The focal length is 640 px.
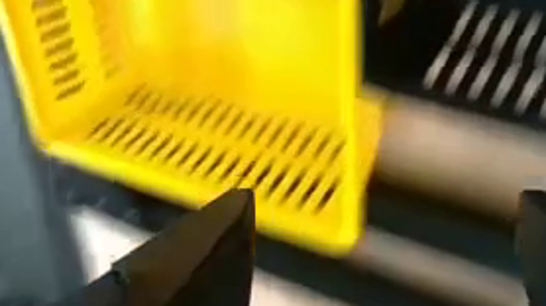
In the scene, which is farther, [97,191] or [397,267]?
[97,191]

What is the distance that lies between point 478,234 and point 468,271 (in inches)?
0.98

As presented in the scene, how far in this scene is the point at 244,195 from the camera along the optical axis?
0.104 m

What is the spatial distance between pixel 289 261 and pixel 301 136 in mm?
78

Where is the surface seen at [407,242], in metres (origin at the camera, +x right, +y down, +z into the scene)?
(0.059, 0.039, 0.276)

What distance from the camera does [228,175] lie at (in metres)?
0.285

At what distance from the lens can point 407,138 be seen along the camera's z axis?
25.3 cm

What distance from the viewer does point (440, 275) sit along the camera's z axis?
10.98 inches

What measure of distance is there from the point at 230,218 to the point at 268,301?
27.8 cm

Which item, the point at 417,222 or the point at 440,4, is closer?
the point at 440,4

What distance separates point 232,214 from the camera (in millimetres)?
94

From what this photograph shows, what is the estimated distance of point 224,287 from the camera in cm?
8.7

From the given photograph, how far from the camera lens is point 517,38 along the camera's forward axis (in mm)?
197

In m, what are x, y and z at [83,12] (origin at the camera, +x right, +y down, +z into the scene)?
(-0.088, -0.066, 0.304)

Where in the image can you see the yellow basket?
(197, 65)

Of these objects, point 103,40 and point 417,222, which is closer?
point 417,222

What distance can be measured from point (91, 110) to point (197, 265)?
0.261 metres

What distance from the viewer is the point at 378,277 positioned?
0.302 m
